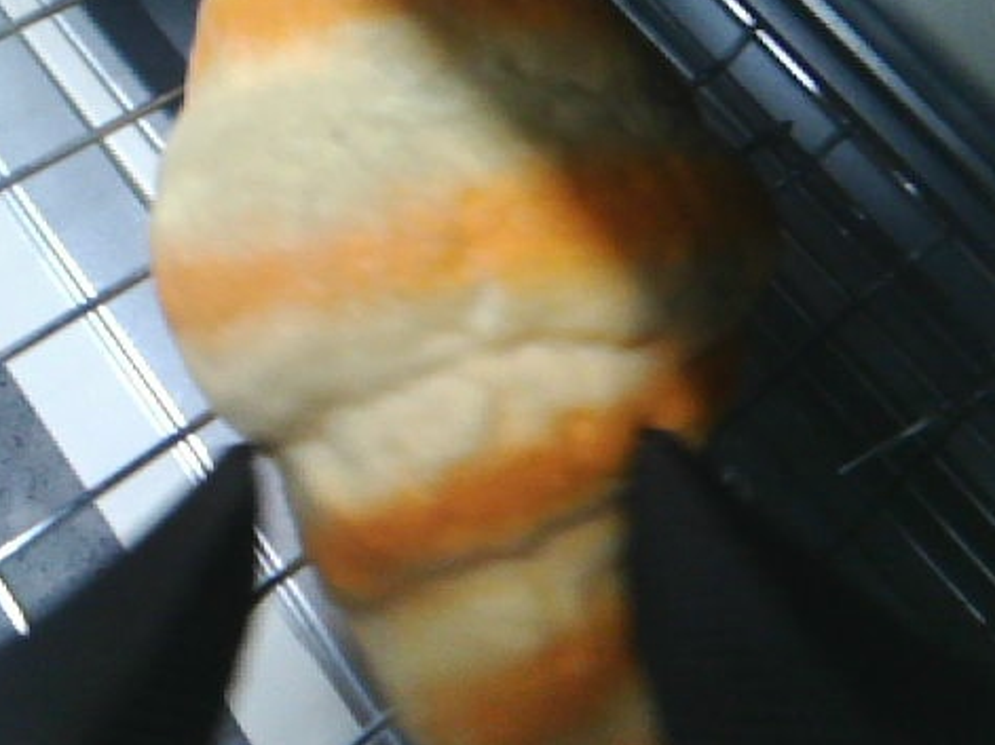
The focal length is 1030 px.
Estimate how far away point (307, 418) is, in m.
0.116
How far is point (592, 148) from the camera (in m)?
0.119
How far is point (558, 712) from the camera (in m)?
0.109
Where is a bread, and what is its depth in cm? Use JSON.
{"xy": [457, 260], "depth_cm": 11.0}
